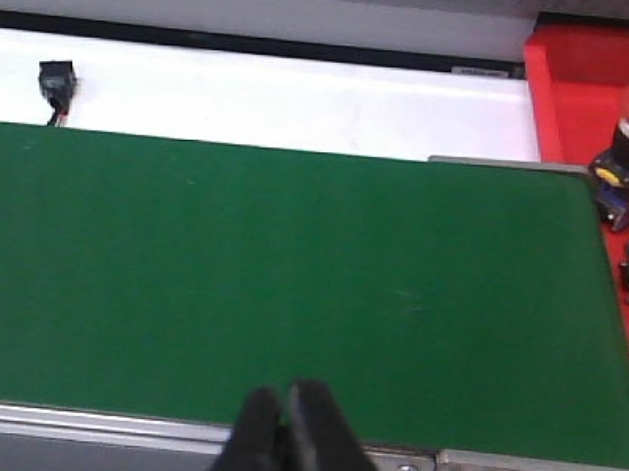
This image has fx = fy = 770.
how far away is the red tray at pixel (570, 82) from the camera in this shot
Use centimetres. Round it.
53 centimetres

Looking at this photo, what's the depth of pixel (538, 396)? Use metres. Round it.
0.29 metres

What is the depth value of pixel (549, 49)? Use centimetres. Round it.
52 centimetres

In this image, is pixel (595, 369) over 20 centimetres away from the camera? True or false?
true

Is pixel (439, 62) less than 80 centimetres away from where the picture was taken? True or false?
true

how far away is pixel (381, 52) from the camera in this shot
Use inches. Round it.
22 inches

